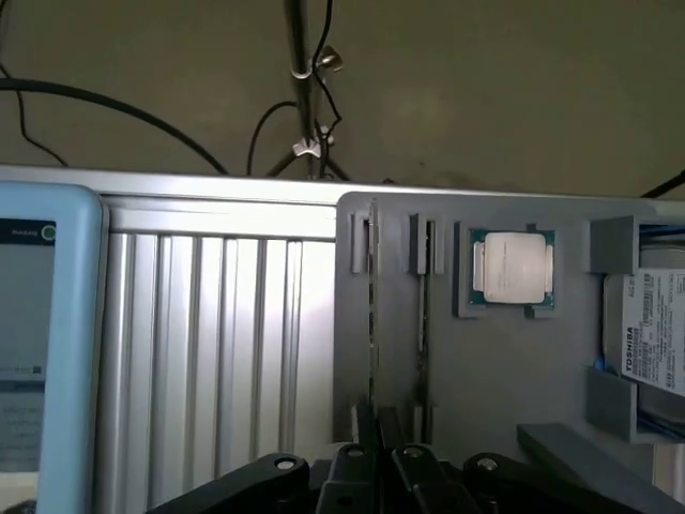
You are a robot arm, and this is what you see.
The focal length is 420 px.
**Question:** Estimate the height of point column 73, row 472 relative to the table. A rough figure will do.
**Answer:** 3 centimeters

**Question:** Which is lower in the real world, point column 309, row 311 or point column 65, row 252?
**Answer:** point column 309, row 311

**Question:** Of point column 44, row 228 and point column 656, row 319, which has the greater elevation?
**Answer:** point column 656, row 319

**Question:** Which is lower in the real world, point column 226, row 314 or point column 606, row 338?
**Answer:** point column 226, row 314

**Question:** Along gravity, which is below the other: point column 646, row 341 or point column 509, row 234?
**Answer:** point column 509, row 234

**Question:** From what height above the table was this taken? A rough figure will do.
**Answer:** 27 centimeters

